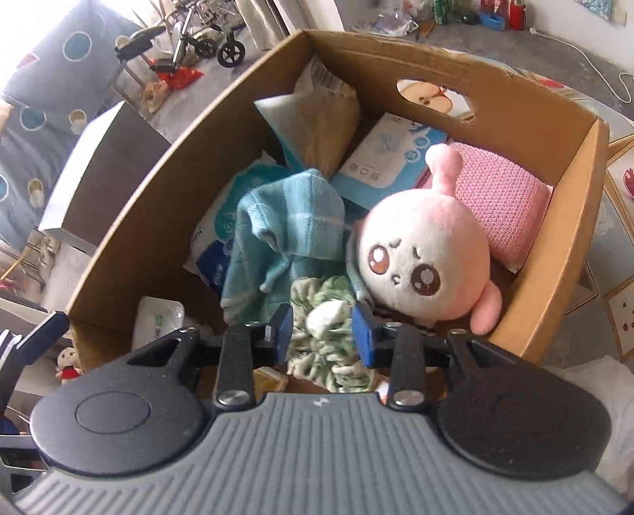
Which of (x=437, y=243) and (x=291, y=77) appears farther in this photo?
(x=291, y=77)

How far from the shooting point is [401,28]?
1.118 metres

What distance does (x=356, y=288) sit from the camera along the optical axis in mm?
207

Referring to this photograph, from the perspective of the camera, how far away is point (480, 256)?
0.169 meters

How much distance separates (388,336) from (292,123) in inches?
7.93

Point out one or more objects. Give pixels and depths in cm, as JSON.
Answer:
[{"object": "teal cloth", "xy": [285, 234], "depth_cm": 21.5}, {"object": "open cardboard box", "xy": [571, 253], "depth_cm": 11.0}]

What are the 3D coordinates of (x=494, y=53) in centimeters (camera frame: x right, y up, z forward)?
(76.1, 82.2, 94.2)

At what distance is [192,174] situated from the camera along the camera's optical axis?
9.72 inches

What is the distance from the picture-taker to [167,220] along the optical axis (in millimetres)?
249

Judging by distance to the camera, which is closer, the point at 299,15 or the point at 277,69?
the point at 277,69

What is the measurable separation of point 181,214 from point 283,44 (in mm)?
193

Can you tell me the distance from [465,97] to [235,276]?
0.244 m

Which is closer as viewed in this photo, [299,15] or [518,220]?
[518,220]

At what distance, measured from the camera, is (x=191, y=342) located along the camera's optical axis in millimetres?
80

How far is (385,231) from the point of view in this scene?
196 millimetres

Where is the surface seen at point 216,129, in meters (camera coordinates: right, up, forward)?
(-0.094, 0.100, 0.242)

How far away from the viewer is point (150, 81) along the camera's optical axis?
1.661 meters

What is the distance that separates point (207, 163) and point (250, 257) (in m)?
0.100
